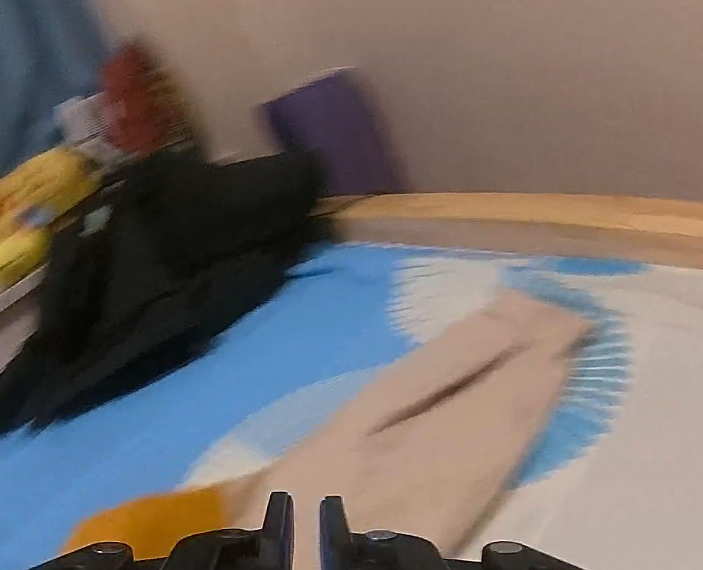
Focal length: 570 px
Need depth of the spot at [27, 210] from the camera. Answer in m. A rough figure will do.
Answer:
Approx. 1.19 m
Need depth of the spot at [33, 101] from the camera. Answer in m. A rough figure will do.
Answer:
Approx. 1.71 m
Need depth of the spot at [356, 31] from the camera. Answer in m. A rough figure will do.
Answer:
Approx. 1.16 m
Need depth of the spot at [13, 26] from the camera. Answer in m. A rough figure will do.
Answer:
Approx. 1.60 m
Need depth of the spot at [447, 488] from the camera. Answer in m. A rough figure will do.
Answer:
Approx. 0.37 m
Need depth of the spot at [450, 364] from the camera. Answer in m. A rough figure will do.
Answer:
Approx. 0.48 m
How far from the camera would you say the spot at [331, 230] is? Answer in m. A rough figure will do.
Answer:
Approx. 0.87 m
